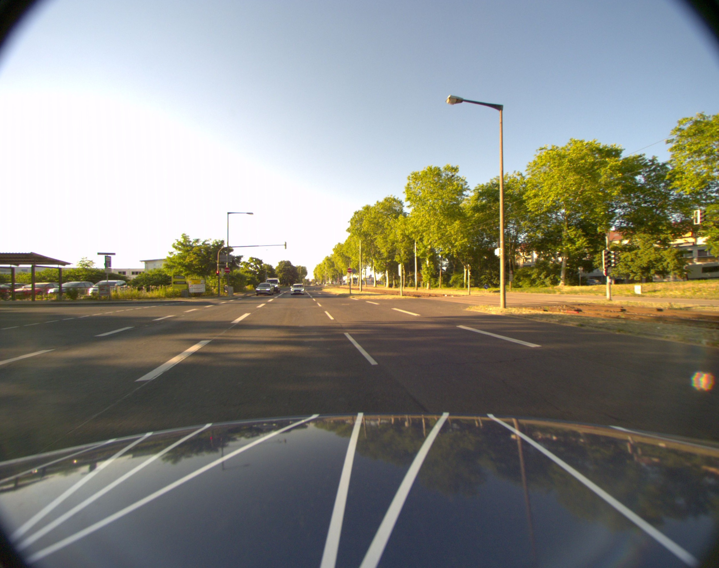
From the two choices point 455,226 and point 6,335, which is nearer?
point 6,335

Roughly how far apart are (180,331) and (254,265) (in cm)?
5760

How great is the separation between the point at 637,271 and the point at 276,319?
4185cm

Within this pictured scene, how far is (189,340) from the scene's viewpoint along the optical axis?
7481 millimetres

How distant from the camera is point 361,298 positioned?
25.0 m

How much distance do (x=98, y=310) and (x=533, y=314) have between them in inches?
916

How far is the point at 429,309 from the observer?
14.4 m

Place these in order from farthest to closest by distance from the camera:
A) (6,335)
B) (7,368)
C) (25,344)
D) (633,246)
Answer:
(633,246) → (6,335) → (25,344) → (7,368)

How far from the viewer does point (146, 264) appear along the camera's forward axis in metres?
69.8

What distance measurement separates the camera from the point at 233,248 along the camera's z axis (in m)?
32.3

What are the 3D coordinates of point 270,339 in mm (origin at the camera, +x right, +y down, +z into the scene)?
(-2679, 1560, 7503)

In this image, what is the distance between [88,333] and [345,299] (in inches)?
714

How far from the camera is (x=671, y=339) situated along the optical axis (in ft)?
20.5

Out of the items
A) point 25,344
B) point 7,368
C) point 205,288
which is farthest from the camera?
point 205,288

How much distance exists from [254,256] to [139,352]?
6316cm

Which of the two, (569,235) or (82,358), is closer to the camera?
(82,358)

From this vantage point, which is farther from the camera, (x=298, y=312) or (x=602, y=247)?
(x=602, y=247)

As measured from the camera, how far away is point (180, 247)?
98.7ft

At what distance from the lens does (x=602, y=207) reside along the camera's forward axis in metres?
29.8

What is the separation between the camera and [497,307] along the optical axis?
1483 centimetres

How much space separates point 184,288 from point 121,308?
322 inches

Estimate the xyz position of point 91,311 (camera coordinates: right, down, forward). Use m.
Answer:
(-15.62, 1.42, 14.65)

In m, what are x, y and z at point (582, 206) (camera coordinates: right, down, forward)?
(27.50, -9.93, 31.40)
